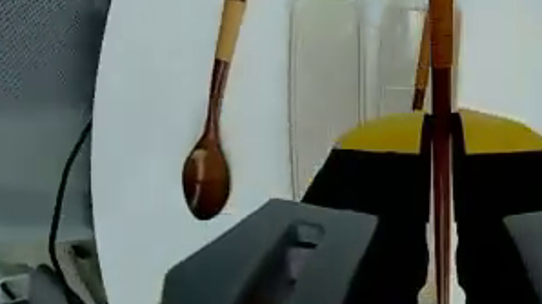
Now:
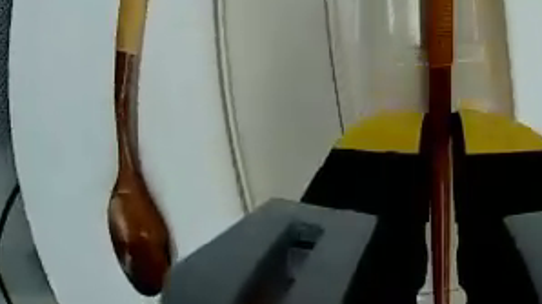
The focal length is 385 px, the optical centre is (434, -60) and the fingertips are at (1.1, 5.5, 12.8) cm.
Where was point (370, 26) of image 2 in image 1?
[386, 73]
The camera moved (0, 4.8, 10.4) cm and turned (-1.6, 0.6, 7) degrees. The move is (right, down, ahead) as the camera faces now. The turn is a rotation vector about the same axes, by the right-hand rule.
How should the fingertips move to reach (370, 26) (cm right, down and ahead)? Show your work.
In image 1: (386, 73)
Lens distortion: too large to triangulate
Depth by eye ≈ 15.0 cm
Right of the camera = (x - centre x) × depth / focal length = (370 - 434) × 15.0 / 385 = -2.5 cm
Down from the camera = (y - centre y) × depth / focal length = (26 - (-60)) × 15.0 / 385 = 3.4 cm
Offset = (right, down, depth) - fingertips = (-2.5, 3.4, 15.0) - (1.1, 5.5, 12.8) = (-3.6, -2.1, 2.2) cm
Between the fingers? no
